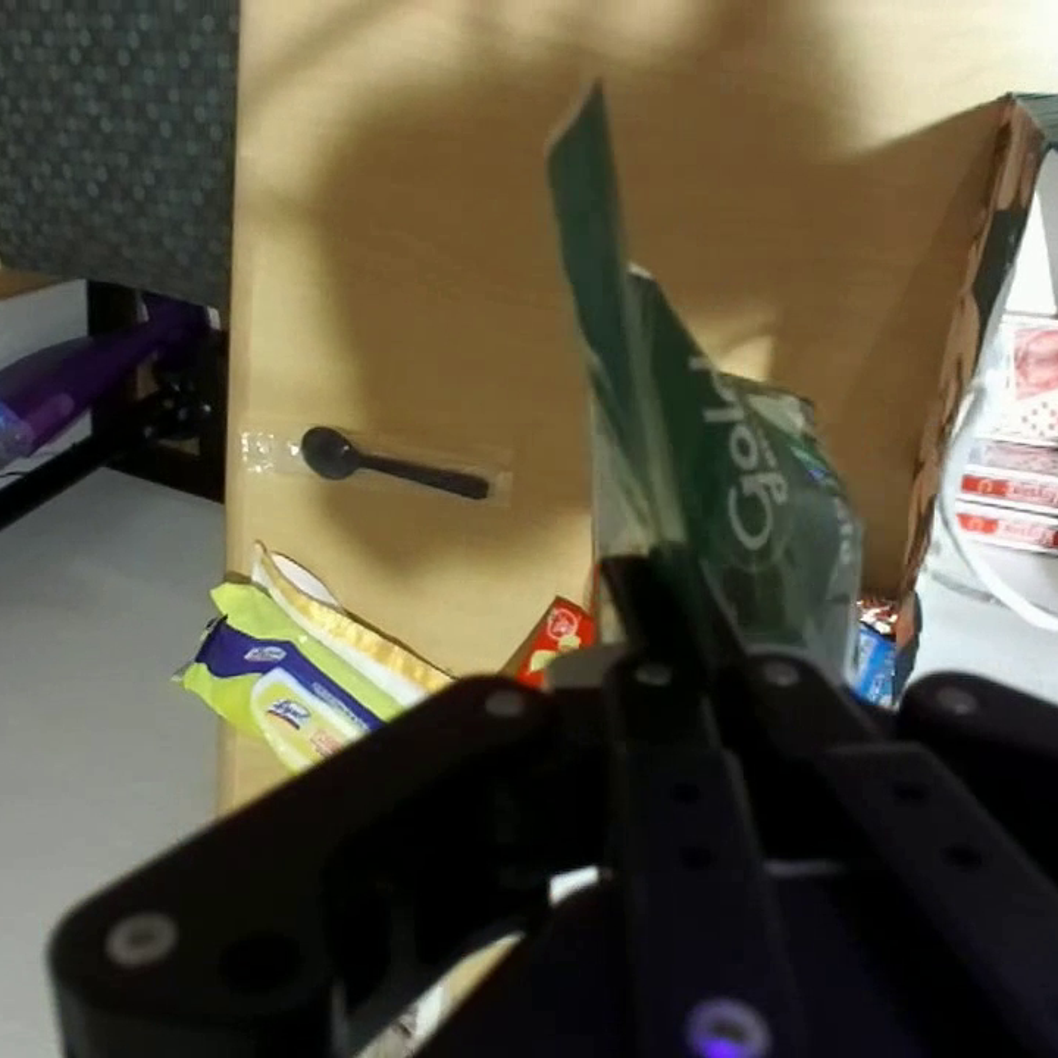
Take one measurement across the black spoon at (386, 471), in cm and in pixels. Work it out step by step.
Real span ≈ 12.5 cm
Opposite edges: (301, 444), (470, 499)
Span in pixels = √((470 − 301)² + (499 − 444)²) = 178 px
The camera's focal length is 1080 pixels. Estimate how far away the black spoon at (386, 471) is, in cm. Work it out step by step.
Depth = focal length × real span / span in pixels = 1080 × 12.5 / 178 = 75.8 cm
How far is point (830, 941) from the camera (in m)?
0.088
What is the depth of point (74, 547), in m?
1.473
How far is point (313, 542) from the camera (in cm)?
77.6
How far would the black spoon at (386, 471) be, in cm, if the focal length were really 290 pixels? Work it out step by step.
Depth = focal length × real span / span in pixels = 290 × 12.5 / 178 = 20.4 cm
